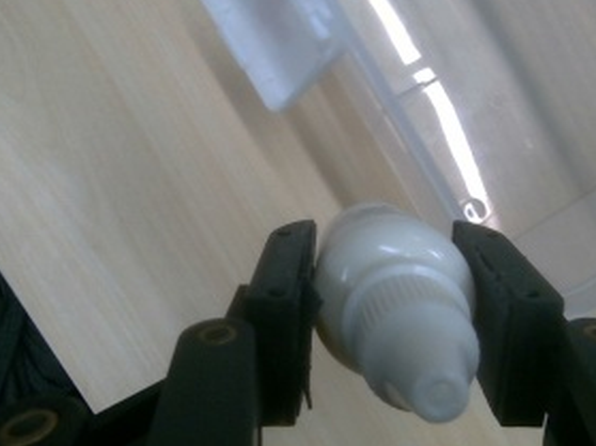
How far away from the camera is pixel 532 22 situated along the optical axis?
0.25 metres

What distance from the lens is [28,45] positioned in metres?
0.26

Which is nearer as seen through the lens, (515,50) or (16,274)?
(515,50)

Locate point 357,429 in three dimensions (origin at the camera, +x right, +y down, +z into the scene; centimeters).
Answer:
(3.6, 12.2, 27.0)

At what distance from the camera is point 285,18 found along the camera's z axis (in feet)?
0.58

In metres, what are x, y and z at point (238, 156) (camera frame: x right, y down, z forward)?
(-0.032, -0.037, 0.261)

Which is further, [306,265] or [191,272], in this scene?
[191,272]

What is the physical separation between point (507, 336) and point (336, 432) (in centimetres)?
22.4

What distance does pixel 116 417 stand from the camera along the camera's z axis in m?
0.06

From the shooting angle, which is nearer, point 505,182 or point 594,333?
point 594,333

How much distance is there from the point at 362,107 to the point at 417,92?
0.03 meters

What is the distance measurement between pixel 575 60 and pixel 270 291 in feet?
0.83

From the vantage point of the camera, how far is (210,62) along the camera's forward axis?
0.26 m

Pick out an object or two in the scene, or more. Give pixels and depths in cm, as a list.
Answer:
- small white bottle (396, 299): 7.2 cm

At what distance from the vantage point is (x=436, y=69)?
0.25 metres

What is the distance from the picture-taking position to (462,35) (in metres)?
0.25

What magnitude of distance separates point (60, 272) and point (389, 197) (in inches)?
7.43

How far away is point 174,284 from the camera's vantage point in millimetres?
268
